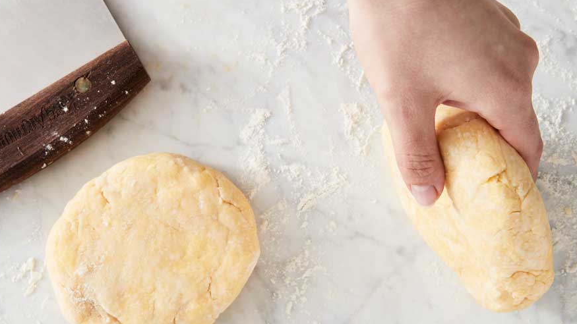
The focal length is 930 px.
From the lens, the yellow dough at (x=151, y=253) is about 53 cm away.
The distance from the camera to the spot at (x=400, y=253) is 56 cm.
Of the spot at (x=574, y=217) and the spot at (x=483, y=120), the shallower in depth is the spot at (x=483, y=120).
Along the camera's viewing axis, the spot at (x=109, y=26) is 56 cm out.
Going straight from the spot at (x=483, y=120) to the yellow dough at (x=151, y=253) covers 20 cm.
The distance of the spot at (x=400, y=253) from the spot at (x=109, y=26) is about 22 cm.
